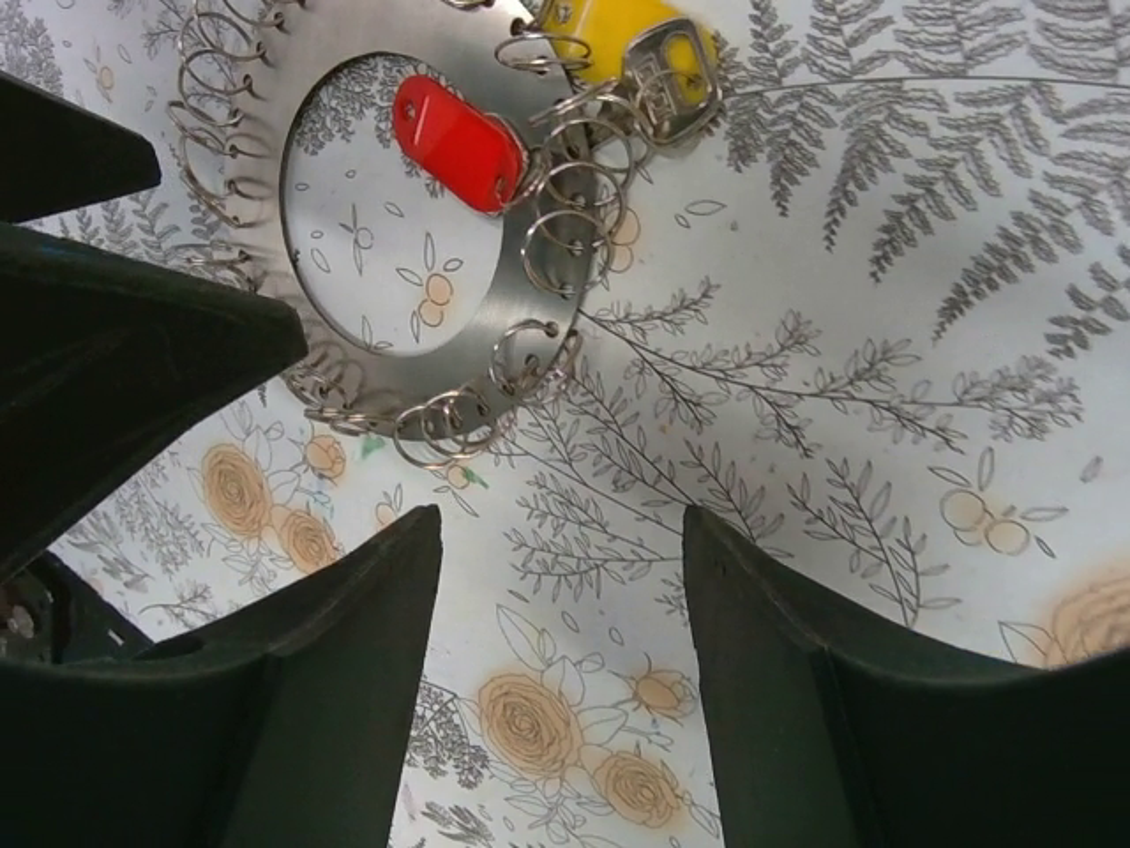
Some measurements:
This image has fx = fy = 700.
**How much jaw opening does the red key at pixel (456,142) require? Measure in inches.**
about 0.8 inches

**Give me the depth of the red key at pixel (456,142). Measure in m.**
about 0.185 metres

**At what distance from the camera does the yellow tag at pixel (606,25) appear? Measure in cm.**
about 16.3 centimetres

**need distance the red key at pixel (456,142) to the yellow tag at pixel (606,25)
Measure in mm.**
about 48 millimetres

